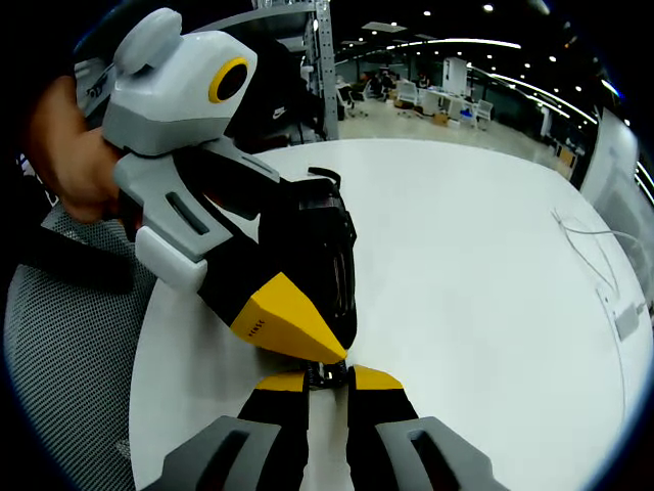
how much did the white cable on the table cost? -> i can't tell its price from a photo.
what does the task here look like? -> handling a small dark object with two grippers
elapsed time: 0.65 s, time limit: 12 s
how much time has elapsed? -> 0.65 s have elapsed.
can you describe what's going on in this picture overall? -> a wide-angle view looks over a white table where a grey, black and yellow hand-held gripper reaches in from the left and meets another gripper's yellow-tipped jaws around a small dark object. a white cable lies on the right side of the table. behind it is a big office with desks, chairs and ceiling lights.
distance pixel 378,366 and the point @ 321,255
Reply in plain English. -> Roughly 8.2 cm in a straight line.
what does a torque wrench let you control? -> it lets you control how tightly a bolt or nut is turned.
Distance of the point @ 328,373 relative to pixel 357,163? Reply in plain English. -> 30.3 cm
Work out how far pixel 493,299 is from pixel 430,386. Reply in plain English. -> That's roughly 9.2 cm.
